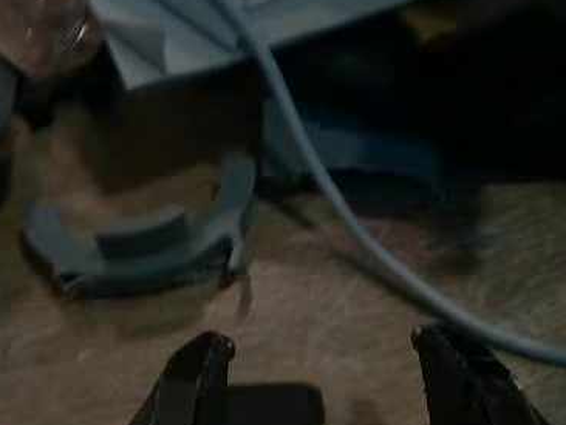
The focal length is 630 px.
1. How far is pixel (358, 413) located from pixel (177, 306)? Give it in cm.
approx. 5.3 centimeters
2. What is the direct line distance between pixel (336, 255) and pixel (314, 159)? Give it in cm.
approx. 2.6 centimeters
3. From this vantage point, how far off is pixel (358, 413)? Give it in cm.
approx. 13.8 centimeters
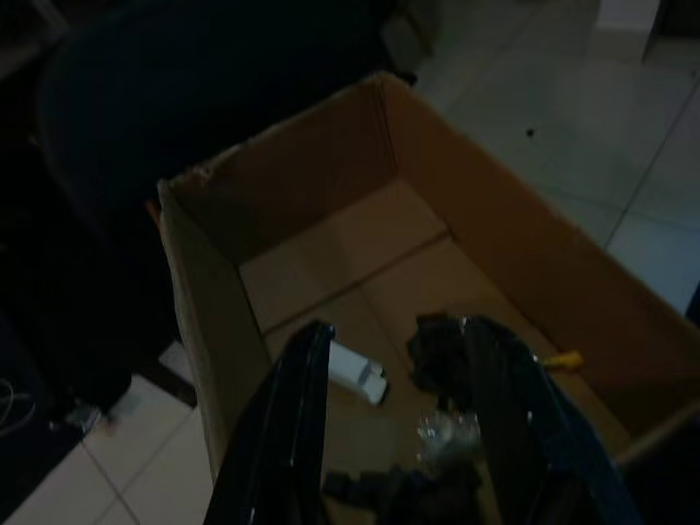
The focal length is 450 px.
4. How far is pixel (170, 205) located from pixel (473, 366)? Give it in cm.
approx. 47.1 centimeters
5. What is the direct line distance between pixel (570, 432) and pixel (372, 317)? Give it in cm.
approx. 47.2 centimeters
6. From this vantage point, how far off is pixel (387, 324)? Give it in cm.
approx. 53.1 centimeters
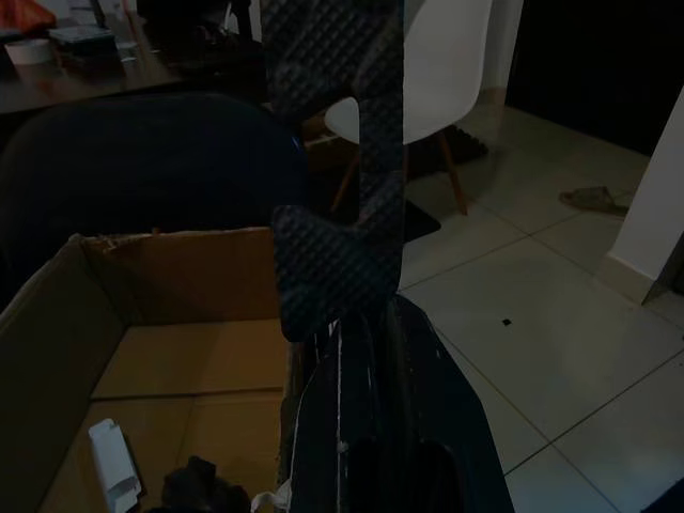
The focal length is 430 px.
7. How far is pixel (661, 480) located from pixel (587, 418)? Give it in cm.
approx. 15.4 centimeters
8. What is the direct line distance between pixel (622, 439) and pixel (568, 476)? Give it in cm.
approx. 15.8 centimeters
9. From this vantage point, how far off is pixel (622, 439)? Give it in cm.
approx. 92.0 centimeters
